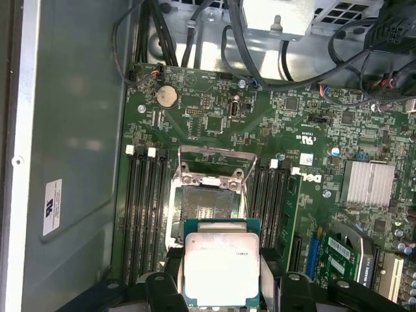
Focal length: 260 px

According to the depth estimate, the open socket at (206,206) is 25.9 centimetres from the camera.
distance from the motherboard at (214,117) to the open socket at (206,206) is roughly 9.0 centimetres
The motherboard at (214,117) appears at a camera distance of 25.6 centimetres.
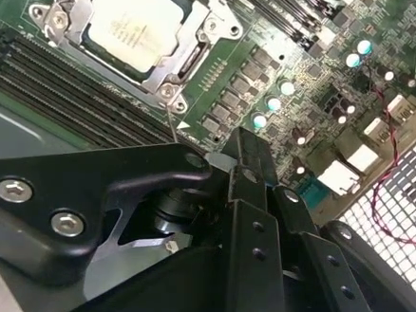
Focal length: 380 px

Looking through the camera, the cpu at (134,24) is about 21.0 centimetres away.
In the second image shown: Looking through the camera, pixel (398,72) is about 23.1 centimetres away.
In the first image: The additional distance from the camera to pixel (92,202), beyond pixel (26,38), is 10.1 centimetres.
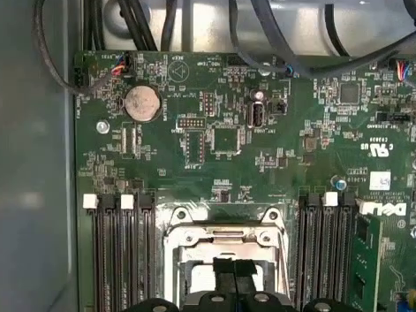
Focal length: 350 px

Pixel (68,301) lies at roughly 21.0 centimetres from the camera.
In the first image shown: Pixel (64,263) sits 17.1 centimetres from the camera.
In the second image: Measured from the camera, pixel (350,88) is 23.5 centimetres away.
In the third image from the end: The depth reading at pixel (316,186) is 26.3 centimetres.
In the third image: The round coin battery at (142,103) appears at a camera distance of 20.0 centimetres.
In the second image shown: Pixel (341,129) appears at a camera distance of 24.8 centimetres.
